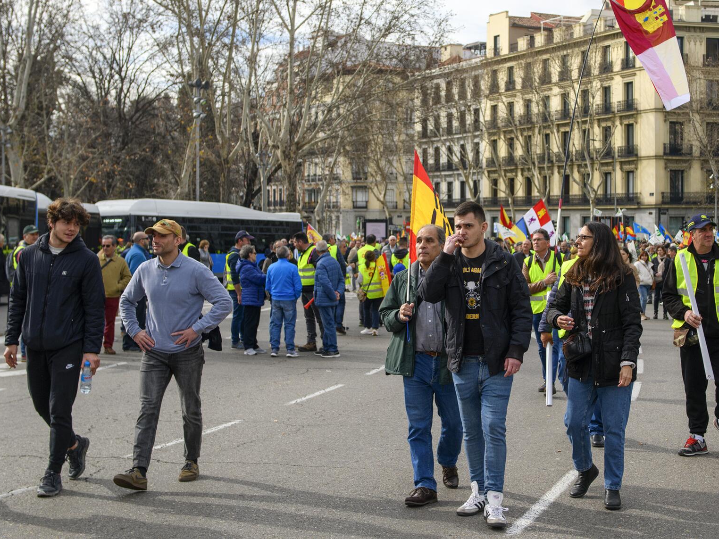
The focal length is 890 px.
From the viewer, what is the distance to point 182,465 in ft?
20.6

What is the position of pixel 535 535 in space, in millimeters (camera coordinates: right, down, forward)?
(949, 1436, 4844)

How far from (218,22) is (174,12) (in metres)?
1.85

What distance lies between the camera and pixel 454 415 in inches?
223

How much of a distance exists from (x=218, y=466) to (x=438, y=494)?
1636mm

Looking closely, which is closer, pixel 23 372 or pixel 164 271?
pixel 164 271

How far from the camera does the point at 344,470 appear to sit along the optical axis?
617cm

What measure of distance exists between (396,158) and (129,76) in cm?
3125

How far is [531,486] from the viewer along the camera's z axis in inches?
229

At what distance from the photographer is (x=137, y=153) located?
43495 millimetres

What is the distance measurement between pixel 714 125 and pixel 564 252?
121 feet

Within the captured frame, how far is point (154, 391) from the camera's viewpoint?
224 inches

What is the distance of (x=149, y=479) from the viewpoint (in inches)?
232

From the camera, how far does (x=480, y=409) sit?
521 cm

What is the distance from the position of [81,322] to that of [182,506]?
1.30 m

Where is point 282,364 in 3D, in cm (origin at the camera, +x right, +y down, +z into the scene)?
(-106, 130, 1215)

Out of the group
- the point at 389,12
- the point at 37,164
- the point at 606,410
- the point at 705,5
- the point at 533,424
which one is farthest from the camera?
the point at 705,5

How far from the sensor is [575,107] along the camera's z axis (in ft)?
72.3

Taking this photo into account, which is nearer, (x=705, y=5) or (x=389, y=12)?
(x=389, y=12)

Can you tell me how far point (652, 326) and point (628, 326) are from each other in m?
14.0

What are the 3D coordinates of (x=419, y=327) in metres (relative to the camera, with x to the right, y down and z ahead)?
(0.36, 0.36, 5.46)

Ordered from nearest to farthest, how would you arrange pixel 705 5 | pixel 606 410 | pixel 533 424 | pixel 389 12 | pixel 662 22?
pixel 606 410 < pixel 533 424 < pixel 662 22 < pixel 389 12 < pixel 705 5

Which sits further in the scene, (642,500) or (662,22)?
(662,22)
